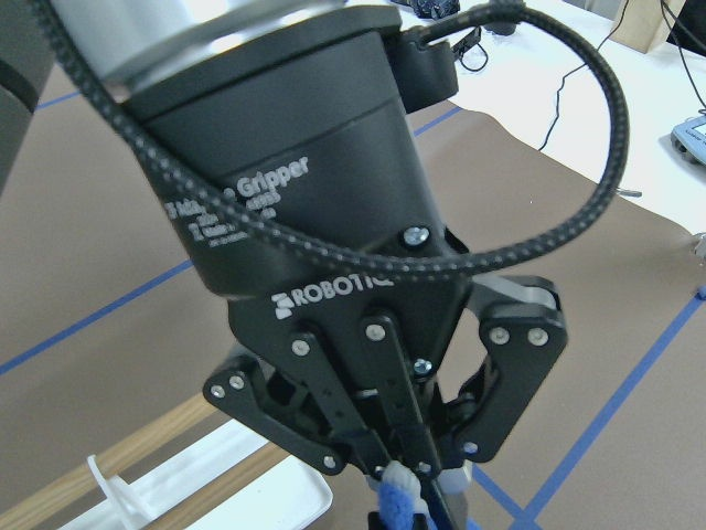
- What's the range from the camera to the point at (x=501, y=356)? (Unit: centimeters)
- ~13.0 cm.
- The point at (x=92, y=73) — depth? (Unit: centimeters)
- ~10.1 cm.
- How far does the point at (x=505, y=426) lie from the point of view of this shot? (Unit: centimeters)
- ~14.2 cm.
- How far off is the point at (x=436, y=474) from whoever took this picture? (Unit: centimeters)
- ~15.4 cm.
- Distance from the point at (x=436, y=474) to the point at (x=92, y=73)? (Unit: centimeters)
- ~13.7 cm.
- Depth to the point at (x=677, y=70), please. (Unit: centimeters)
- ~104.5 cm.
